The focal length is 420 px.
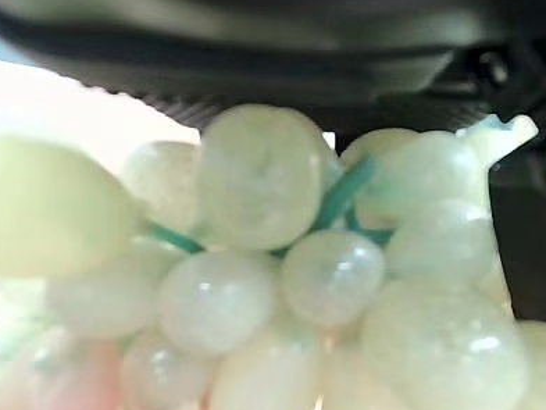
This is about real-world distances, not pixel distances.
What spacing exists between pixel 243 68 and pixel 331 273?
0.036 metres

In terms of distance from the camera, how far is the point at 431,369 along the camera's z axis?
0.063 meters

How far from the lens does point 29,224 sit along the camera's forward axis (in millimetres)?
72

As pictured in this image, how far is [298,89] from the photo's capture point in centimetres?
7.1

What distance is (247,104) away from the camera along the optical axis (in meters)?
0.078

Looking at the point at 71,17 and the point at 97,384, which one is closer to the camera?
the point at 71,17

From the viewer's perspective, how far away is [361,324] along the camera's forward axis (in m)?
0.079

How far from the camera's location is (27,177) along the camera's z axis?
0.233 feet

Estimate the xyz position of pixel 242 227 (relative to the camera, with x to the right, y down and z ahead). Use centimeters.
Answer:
(-0.6, 0.4, 8.0)

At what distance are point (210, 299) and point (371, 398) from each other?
0.034 m

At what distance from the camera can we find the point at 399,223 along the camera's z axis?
0.266 ft

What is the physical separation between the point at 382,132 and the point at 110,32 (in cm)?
4.8

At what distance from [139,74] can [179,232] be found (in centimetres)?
3.0

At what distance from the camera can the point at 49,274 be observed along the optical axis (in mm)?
80

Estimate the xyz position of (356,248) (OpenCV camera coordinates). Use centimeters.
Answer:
(1.5, 0.8, 7.6)

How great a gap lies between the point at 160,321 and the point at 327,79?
54 millimetres

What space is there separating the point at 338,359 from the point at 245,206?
3.4 centimetres

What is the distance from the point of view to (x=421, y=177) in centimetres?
7.9

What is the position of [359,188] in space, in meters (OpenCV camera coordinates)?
(0.017, -0.003, 0.081)
